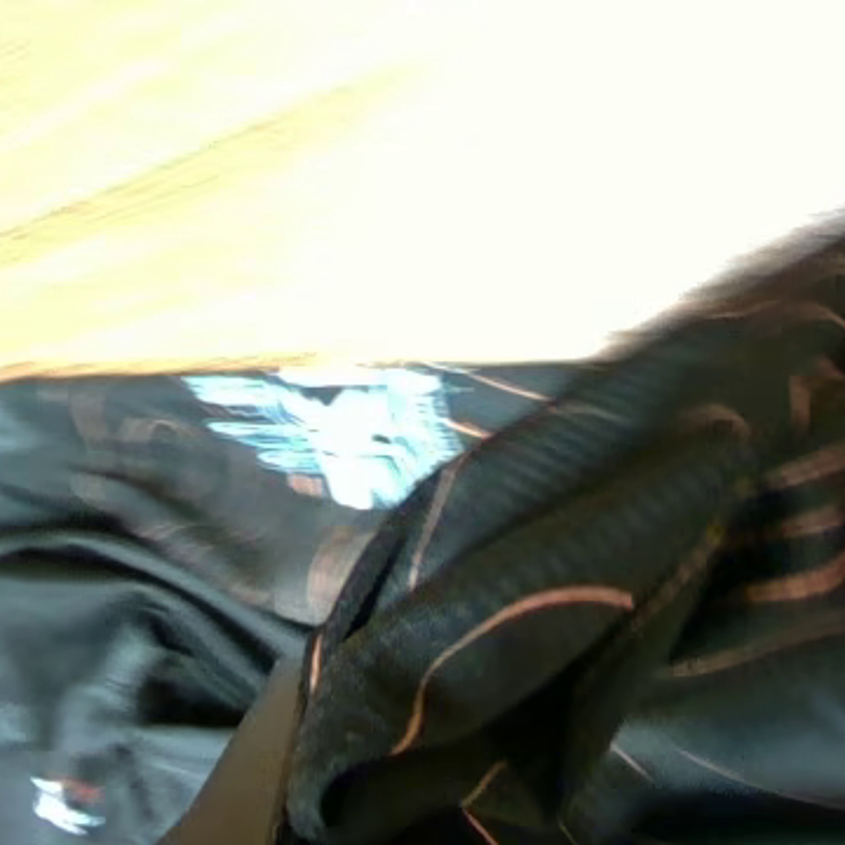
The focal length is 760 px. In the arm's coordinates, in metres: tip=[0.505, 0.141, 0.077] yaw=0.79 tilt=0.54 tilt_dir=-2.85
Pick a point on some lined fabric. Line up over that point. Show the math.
Lined fabric: at (702, 630)
Where the gripper would land: (500, 520)
Error right in the picture ≈ 0.042 m
Error up in the picture ≈ -0.009 m
Picture right, in the arm's axes = (cos(yaw), sin(yaw)) = (cos(0.79), sin(0.79)) = (0.704, 0.710)
Picture up, in the arm's axes = (-sin(yaw), cos(yaw)) = (-0.710, 0.704)
Move = error right * picture right + error up * picture up = 0.042 * (0.704, 0.710) + (-0.009) * (-0.710, 0.704) = (0.036, 0.023) m
Goal = tip + move = (0.505, 0.141) + (0.036, 0.023) = (0.541, 0.164) m
Distance to move = sqrt(0.036^2 + 0.023^2) = 0.043 m
Lined up before the move (within 0.02 m)? 0.043 >= 0.02, so no
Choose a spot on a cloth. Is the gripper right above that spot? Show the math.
Cloth: at (134, 515)
Where the gripper would land: (500, 520)
Error right in the picture ≈ -0.099 m
Error up in the picture ≈ -0.012 m
Picture right, in the arm's axes = (cos(yaw), sin(yaw)) = (cos(0.79), sin(0.79)) = (0.704, 0.710)
Picture up, in the arm's axes = (-sin(yaw), cos(yaw)) = (-0.710, 0.704)
Move = error right * picture right + error up * picture up = -0.099 * (0.704, 0.710) + (-0.012) * (-0.710, 0.704) = (-0.061, -0.079) m
Goal = tip + move = (0.505, 0.141) + (-0.061, -0.079) = (0.444, 0.062) m
Distance to move = sqrt((-0.061)^2 + (-0.079)^2) = 0.100 m
Lined up (within 0.02 m)? 0.100 >= 0.02, so no
